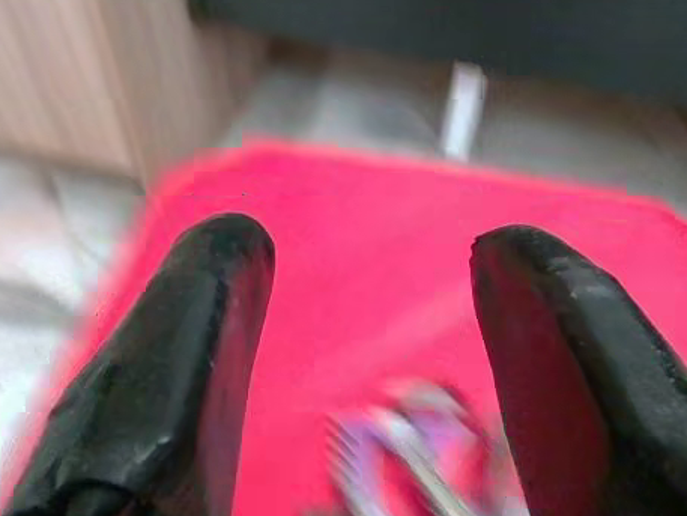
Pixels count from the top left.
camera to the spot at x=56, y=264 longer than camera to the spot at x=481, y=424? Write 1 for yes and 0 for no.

1

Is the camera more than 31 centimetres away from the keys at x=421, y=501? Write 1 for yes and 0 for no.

0

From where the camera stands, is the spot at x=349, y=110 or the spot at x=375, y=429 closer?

The spot at x=375, y=429

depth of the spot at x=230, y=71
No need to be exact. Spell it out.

Ninety-four centimetres

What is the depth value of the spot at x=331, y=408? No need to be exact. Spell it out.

Twenty-one centimetres

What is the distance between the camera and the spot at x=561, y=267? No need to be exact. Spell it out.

Eight centimetres

